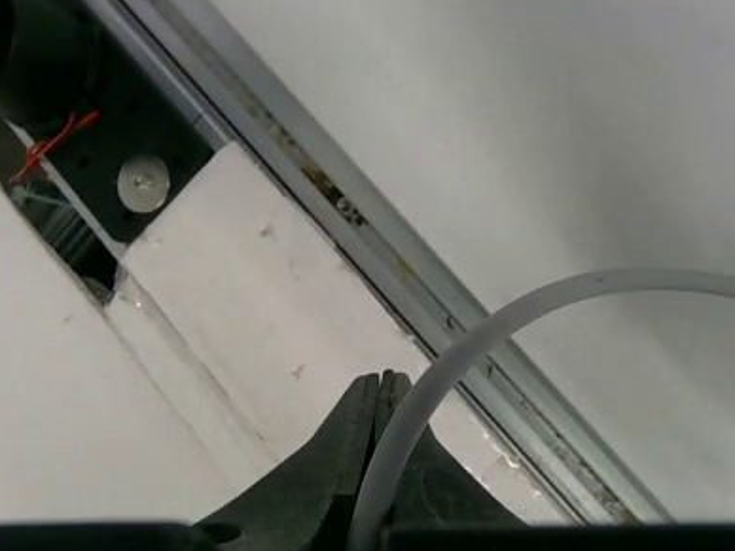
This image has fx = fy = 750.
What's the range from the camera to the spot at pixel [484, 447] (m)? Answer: 0.328
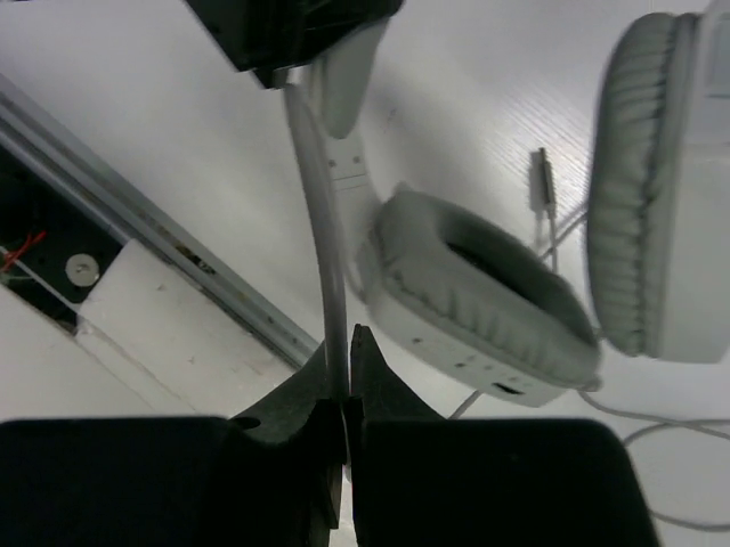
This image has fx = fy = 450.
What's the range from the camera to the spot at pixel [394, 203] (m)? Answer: 0.215
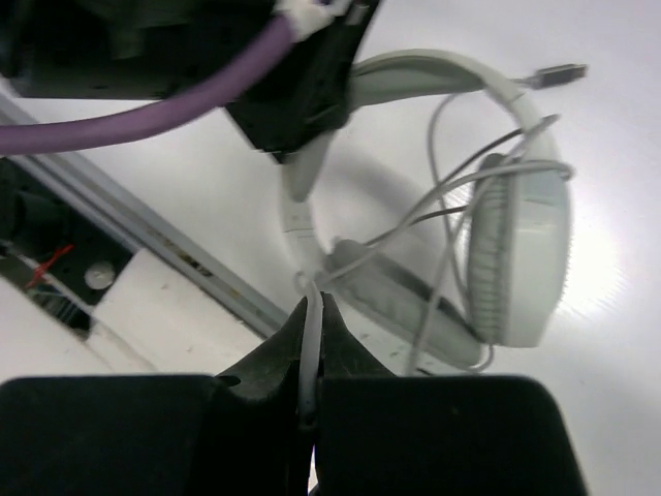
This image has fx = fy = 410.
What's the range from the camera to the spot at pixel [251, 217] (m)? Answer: 0.421
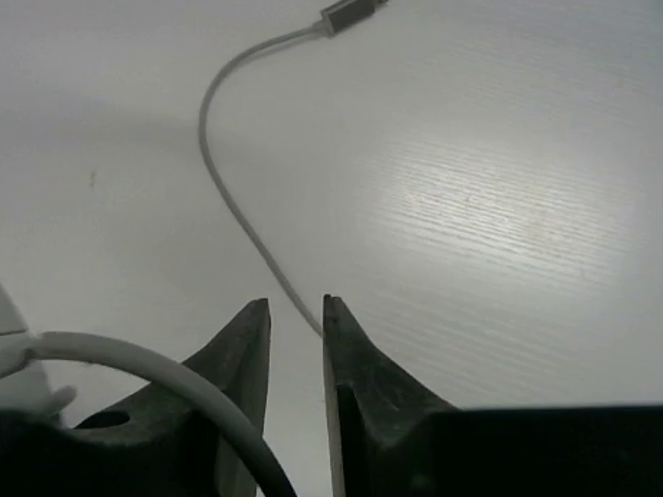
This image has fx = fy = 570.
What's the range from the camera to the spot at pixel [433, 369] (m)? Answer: 0.348
